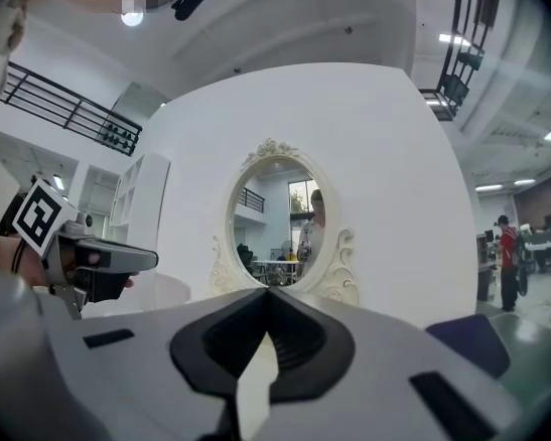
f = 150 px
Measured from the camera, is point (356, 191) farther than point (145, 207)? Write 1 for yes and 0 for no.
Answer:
0
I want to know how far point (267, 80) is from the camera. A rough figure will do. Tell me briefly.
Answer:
Approximately 80 cm.
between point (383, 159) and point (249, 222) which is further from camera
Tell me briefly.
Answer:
point (249, 222)
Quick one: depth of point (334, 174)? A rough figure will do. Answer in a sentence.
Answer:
It's 54 cm away.
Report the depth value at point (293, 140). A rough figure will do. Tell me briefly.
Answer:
63 cm, roughly.
